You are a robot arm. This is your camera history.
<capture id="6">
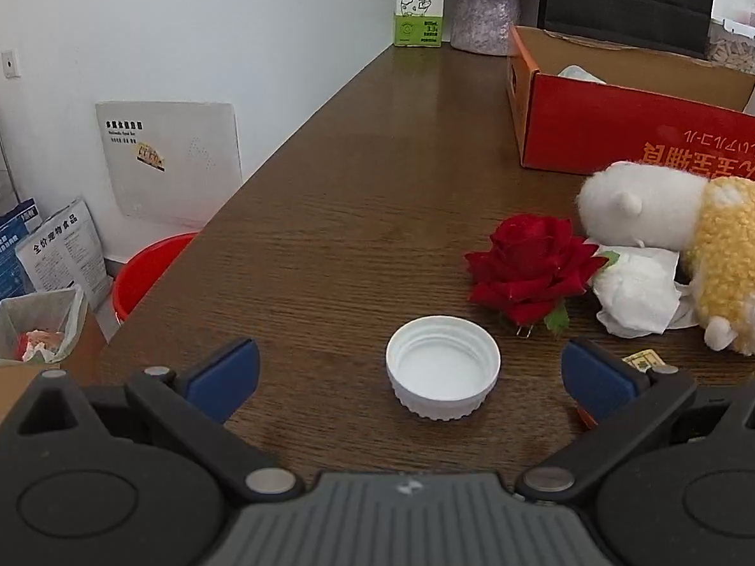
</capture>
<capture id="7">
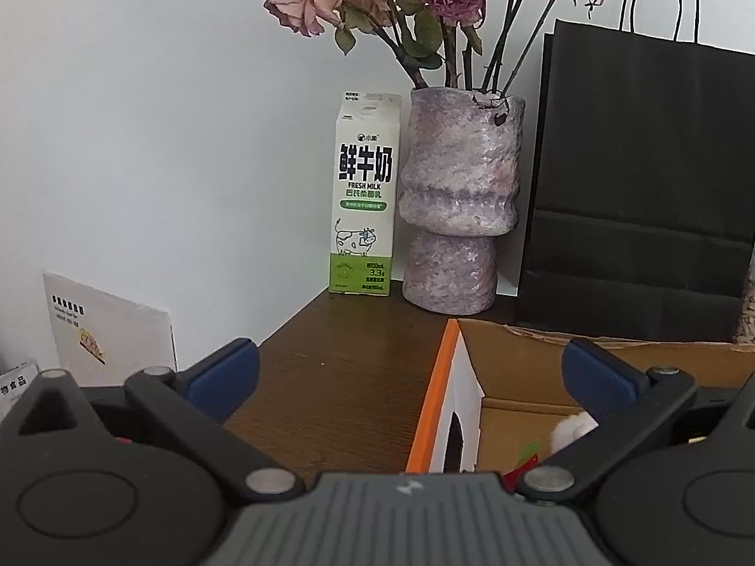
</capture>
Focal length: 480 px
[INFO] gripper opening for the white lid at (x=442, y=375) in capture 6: 0.042 metres
